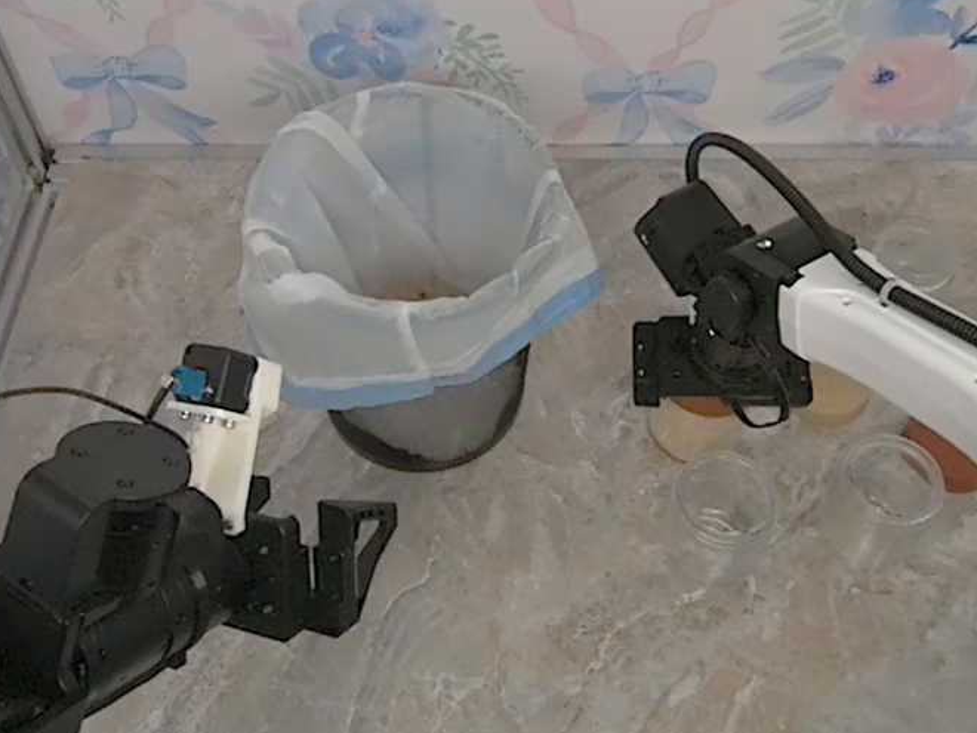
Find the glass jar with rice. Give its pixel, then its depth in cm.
(718, 495), 97.0 cm
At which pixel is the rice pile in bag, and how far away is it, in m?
(421, 285), 1.053 m
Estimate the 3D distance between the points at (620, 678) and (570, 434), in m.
0.22
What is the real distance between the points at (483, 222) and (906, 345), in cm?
39.7
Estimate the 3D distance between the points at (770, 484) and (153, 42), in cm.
76.1
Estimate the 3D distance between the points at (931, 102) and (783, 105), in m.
0.16
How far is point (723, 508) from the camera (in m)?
0.95
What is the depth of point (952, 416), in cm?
58.1
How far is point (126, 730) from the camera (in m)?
0.85
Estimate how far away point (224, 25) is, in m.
1.14
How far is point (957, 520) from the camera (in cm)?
96.2
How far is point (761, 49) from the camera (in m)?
1.17
